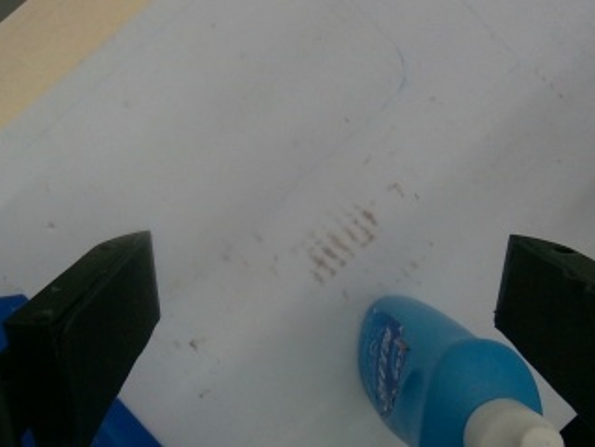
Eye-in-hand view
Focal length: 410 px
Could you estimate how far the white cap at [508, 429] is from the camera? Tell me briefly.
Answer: The white cap at [508, 429] appears at a camera distance of 0.147 metres.
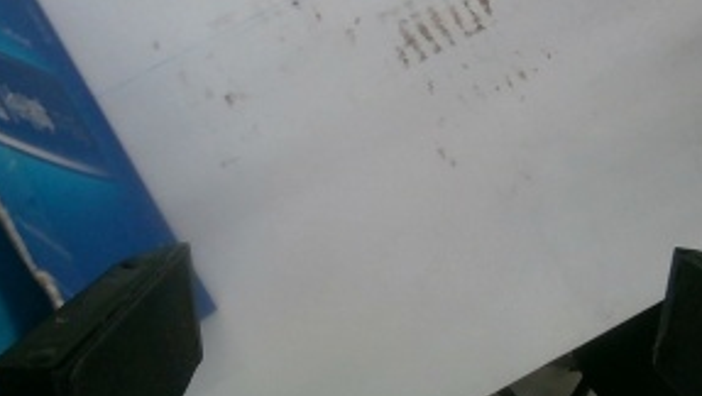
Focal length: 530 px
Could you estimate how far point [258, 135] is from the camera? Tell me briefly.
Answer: Point [258, 135] appears at a camera distance of 0.354 metres.
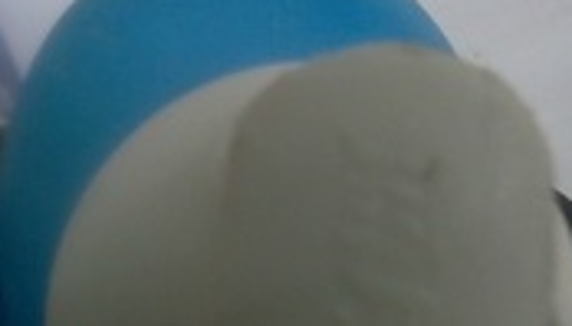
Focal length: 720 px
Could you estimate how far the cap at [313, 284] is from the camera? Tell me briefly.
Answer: The cap at [313, 284] appears at a camera distance of 0.054 metres.
